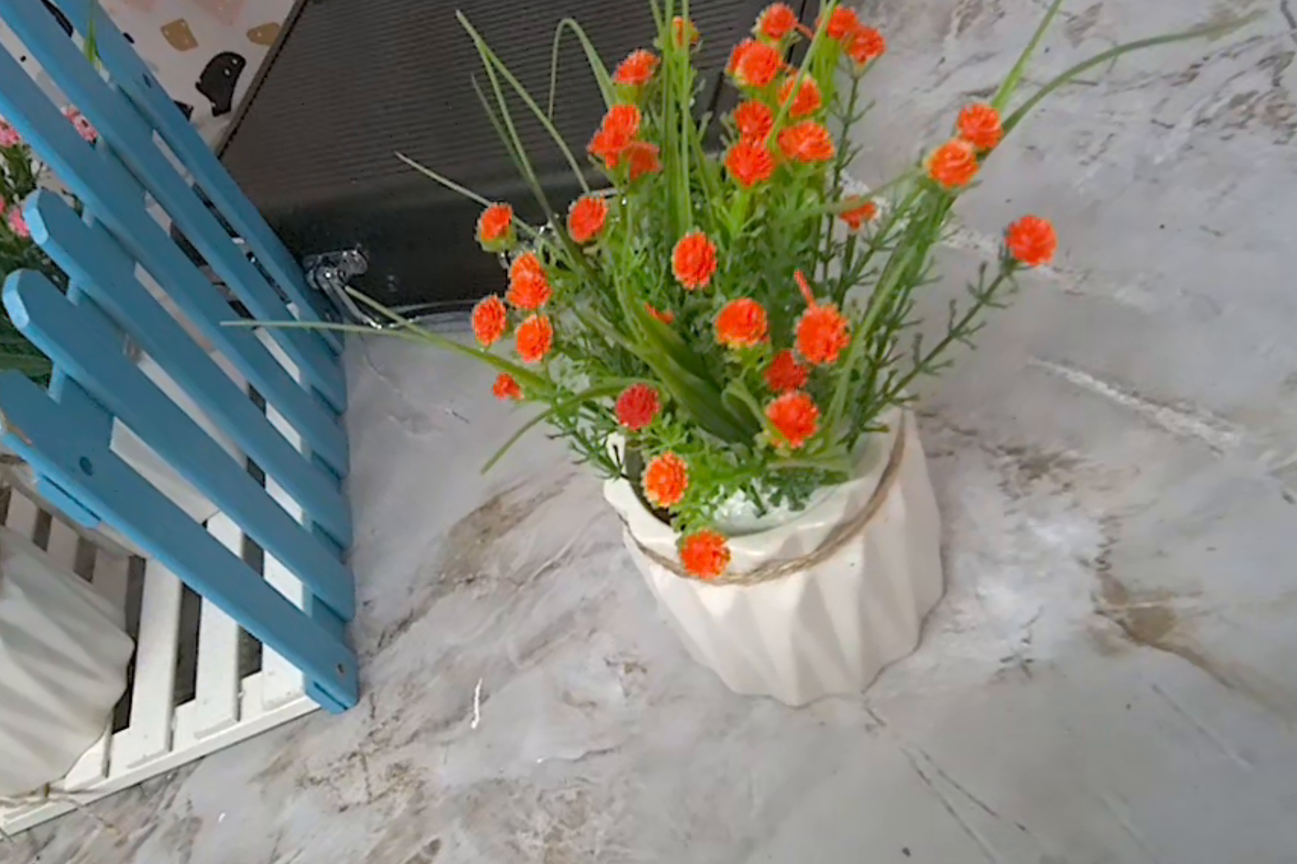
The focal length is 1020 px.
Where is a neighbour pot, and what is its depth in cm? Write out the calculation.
Position in the image: (807, 618)
Edges: (659, 603), (938, 536)
Size in pixels = sqrt((938 - 659)^2 + (603 - 536)^2) = 287 px
True size ≈ 8.1 cm
Distance from the camera = focal length * true size / size in pixels = 1020 * 8.1 / 287 = 28.8 cm
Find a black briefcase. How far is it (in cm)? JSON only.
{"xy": [362, 93], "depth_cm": 49.1}
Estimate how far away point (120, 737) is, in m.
0.411
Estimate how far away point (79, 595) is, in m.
0.415
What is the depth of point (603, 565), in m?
0.377
